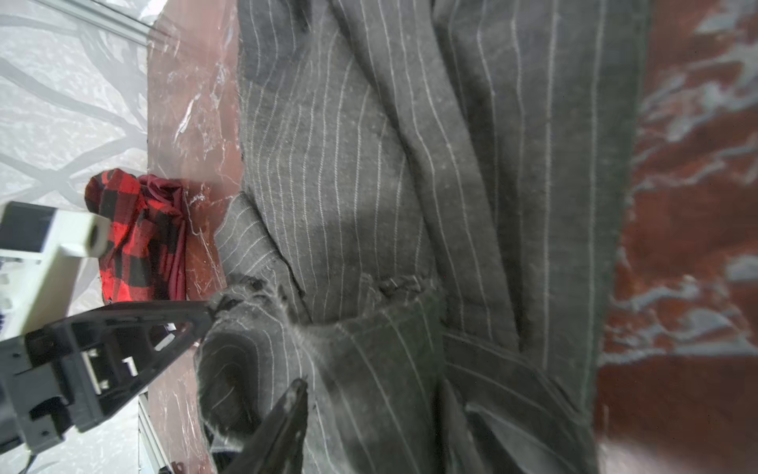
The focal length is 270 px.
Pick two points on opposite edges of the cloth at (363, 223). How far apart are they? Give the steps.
Actual size ~ 21.4 cm
Edges: (228, 208), (614, 253)
Apparent size = sqrt((614 - 228)**2 + (253 - 208)**2) = 389 px
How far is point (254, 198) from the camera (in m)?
0.188
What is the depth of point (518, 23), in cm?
9.2
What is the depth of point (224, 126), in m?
0.286
